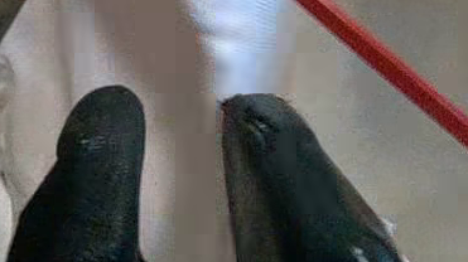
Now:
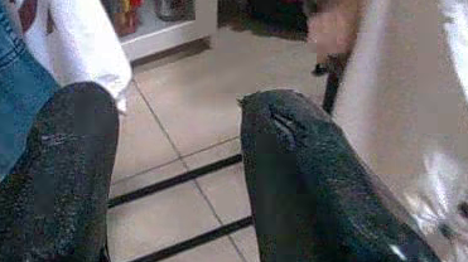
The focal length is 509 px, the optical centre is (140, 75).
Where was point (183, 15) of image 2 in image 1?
hidden
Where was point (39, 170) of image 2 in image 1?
on the gripper
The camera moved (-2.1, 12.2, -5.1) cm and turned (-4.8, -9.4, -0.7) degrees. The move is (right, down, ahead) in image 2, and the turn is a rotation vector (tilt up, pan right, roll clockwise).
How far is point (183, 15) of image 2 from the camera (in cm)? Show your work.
Same point in image 1: hidden, so can't triangulate
Estimated depth ≈ 134.2 cm
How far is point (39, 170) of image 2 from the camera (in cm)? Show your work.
Same point in image 1: it moves with the camera, so can't triangulate
Estimated depth ≈ 6.9 cm
